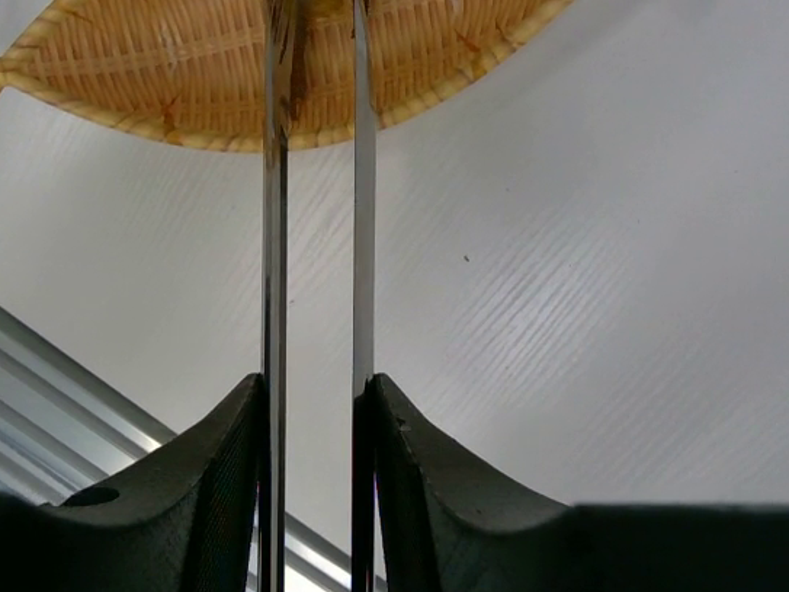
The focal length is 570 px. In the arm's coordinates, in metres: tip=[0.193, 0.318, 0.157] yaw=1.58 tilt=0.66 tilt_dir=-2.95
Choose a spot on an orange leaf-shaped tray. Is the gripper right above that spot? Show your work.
Orange leaf-shaped tray: pixel (147, 48)
Going straight down, the gripper lands at: (359, 281)
Gap right in the picture ≈ -0.095 m
Gap up in the picture ≈ 0.107 m
Picture right, in the arm's axes = (cos(yaw), sin(yaw)) = (cos(1.58), sin(1.58)) = (-0.009, 1.000)
Picture up, in the arm's axes = (-sin(yaw), cos(yaw)) = (-1.000, -0.009)
Move = gap right × picture right + gap up × picture up = -0.095 × (-0.009, 1.000) + 0.107 × (-1.000, -0.009) = (-0.106, -0.096) m
Target = tip + move = (0.193, 0.318) + (-0.106, -0.096) = (0.087, 0.222) m
Distance to move = √((-0.106)² + (-0.096)²) = 0.143 m
Lined up (within 0.02 m)? 0.143 ≥ 0.02, so no
